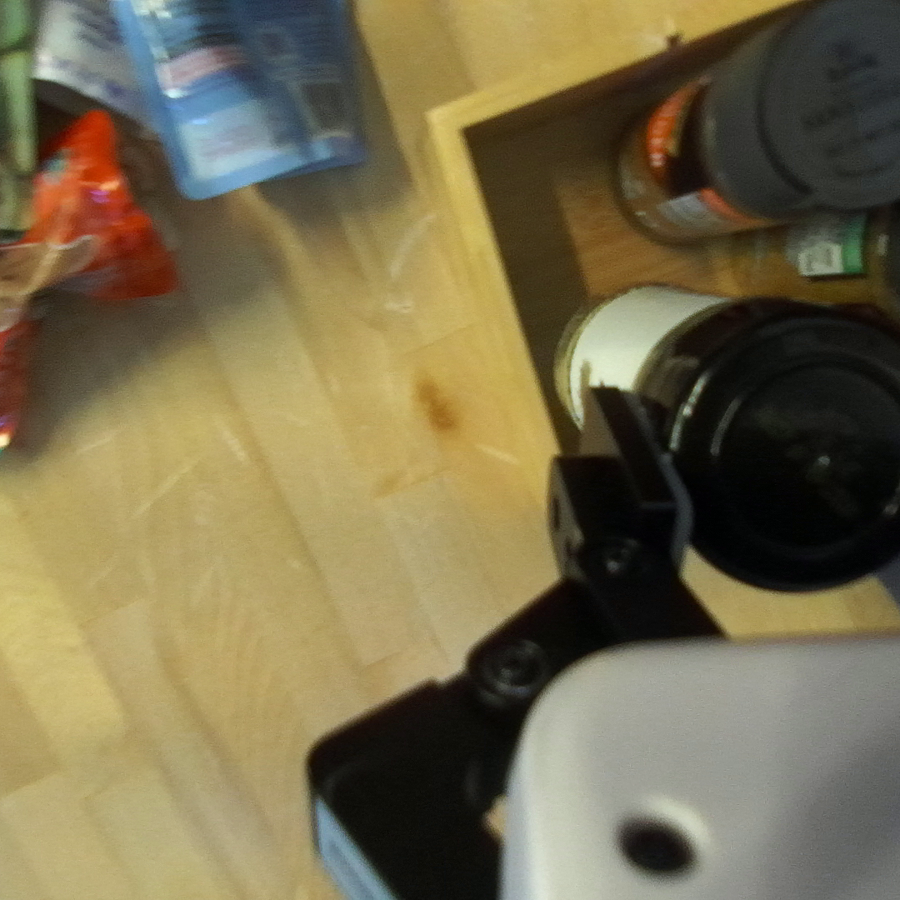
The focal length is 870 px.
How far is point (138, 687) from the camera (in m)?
0.311
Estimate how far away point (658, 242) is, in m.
0.288
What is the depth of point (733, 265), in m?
0.289
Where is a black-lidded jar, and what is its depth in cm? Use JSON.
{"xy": [816, 447], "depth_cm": 13.1}
